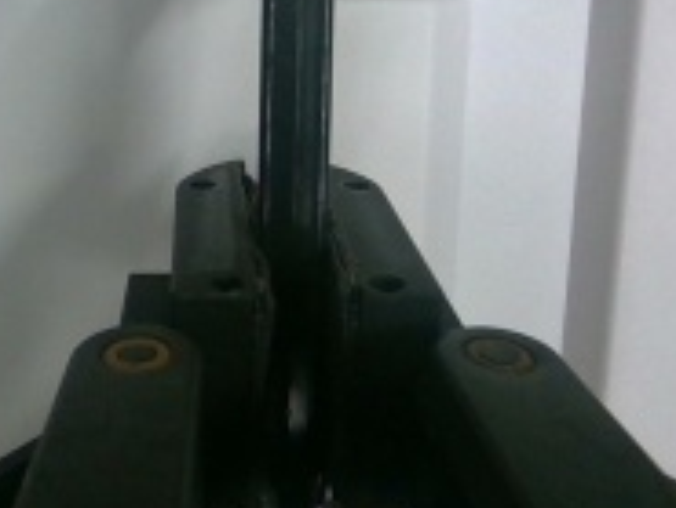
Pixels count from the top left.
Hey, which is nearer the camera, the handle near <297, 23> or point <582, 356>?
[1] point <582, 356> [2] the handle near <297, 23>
2
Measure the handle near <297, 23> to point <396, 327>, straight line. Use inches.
1.2in
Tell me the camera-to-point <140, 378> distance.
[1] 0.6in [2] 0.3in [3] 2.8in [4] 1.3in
3
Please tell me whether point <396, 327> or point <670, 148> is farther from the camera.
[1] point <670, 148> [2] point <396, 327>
1
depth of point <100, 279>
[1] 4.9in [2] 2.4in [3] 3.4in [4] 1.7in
1
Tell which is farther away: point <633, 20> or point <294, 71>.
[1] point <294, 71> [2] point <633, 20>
2
